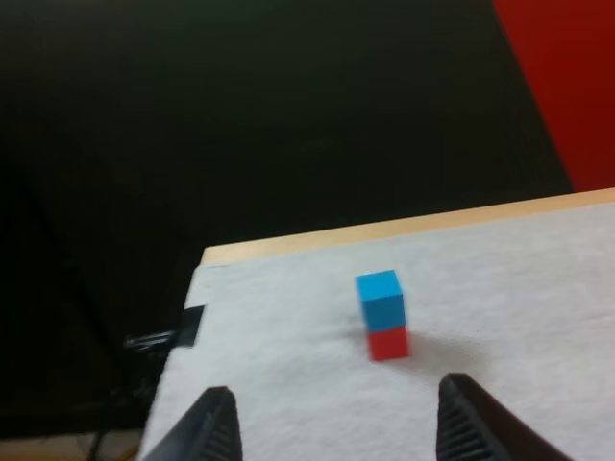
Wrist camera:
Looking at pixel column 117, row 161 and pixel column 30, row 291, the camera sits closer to pixel column 117, row 161.
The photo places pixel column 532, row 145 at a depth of eighty-eight centimetres.
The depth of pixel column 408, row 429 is fifty centimetres.
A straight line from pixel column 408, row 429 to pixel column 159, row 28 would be sixty centimetres long.
